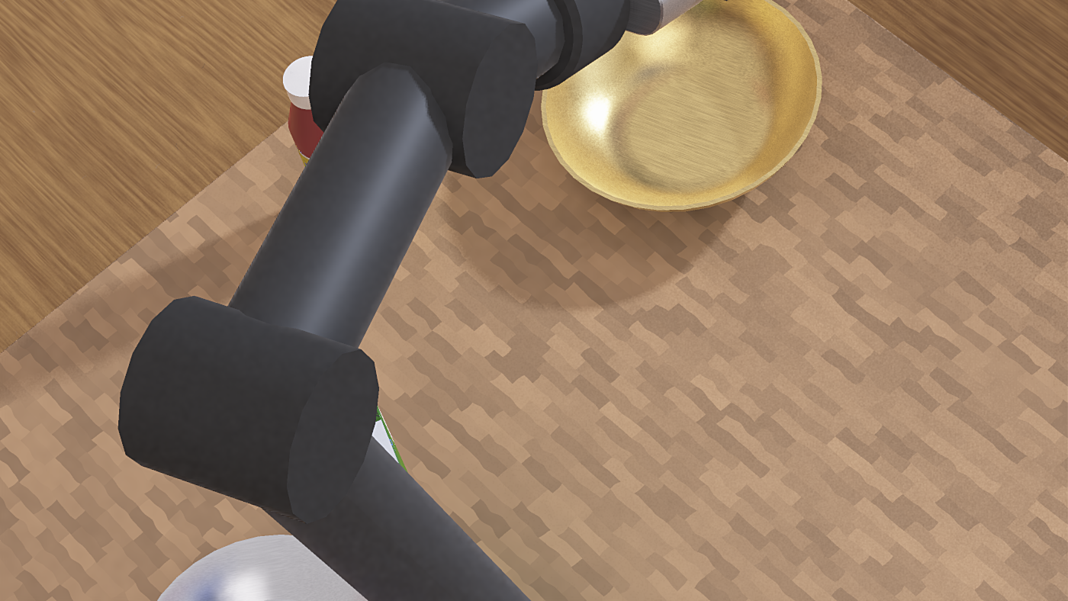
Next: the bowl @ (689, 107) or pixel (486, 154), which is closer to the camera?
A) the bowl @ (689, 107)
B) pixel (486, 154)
B)
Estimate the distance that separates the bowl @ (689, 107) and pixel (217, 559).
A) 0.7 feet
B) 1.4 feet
B)
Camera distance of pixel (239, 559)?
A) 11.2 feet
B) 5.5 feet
B)
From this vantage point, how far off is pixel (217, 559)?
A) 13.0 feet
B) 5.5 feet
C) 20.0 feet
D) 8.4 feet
B)
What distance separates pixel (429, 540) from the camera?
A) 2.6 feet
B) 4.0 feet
B)
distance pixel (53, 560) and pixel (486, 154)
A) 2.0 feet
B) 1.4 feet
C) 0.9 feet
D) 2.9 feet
A)
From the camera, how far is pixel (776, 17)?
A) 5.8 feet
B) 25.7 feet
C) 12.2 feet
A)
